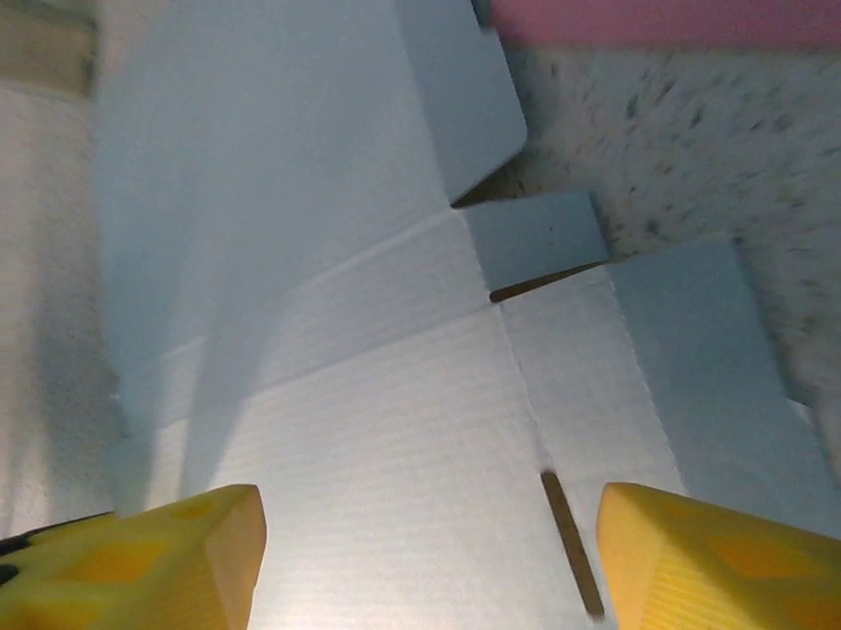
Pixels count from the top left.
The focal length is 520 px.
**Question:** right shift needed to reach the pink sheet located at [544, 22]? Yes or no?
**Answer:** yes

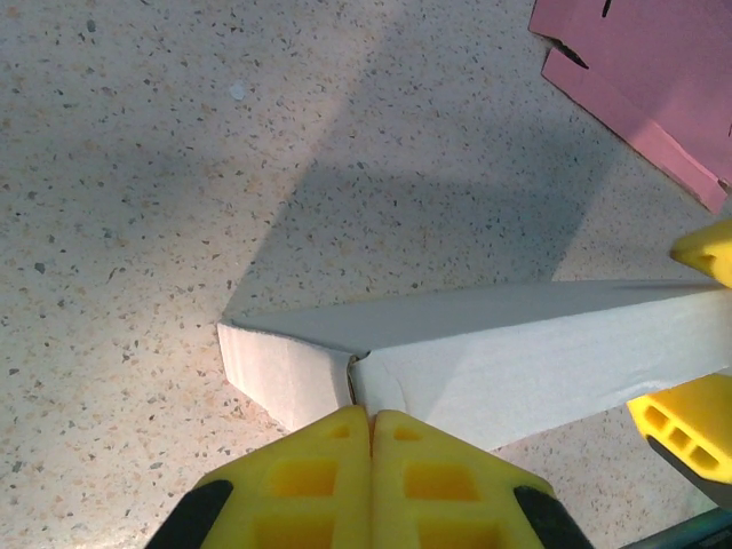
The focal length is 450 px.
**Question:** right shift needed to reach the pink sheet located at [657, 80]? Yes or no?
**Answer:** yes

